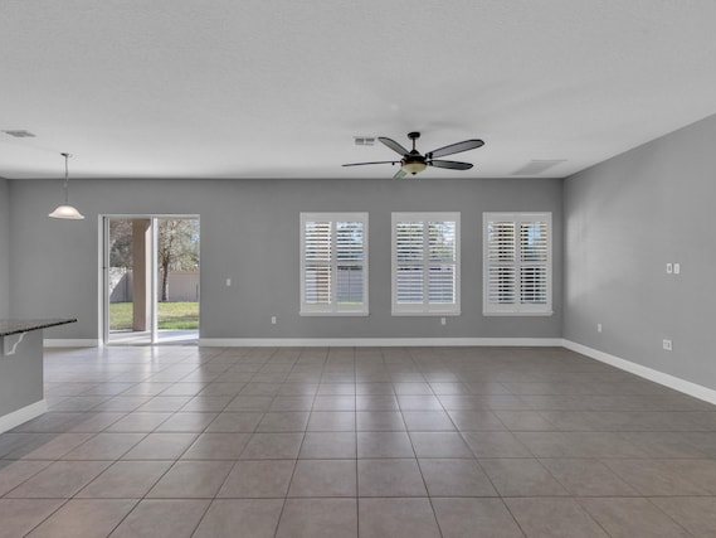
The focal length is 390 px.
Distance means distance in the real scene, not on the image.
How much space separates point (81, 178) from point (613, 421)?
803 centimetres

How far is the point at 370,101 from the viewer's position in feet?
11.5

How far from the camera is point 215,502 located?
7.34ft

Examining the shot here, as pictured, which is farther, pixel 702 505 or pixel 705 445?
pixel 705 445

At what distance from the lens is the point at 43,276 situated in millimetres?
6490

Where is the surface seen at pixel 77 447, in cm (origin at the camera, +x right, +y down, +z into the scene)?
(-210, 134, 290)

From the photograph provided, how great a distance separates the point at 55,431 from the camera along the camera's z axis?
319 cm

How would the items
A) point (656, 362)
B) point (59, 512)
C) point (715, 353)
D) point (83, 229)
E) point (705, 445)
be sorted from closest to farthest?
point (59, 512) < point (705, 445) < point (715, 353) < point (656, 362) < point (83, 229)

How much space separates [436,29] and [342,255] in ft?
14.6

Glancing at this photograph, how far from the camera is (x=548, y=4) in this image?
2.24 meters

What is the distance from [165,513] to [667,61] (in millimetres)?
4394

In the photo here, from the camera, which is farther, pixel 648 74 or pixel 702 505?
pixel 648 74

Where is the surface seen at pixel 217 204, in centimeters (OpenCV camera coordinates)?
(-239, -109, 662)

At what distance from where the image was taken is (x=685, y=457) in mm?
2778

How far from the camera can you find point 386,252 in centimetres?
667

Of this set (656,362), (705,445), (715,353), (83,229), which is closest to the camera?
(705,445)

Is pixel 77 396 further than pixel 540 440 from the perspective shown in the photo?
Yes

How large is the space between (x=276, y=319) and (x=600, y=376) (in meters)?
4.72

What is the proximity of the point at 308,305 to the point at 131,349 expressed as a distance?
117 inches

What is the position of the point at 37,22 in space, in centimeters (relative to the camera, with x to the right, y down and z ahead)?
(-193, -148, 232)

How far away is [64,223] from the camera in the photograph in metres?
6.55

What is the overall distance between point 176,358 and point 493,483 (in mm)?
4859

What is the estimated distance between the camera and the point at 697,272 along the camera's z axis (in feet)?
13.6
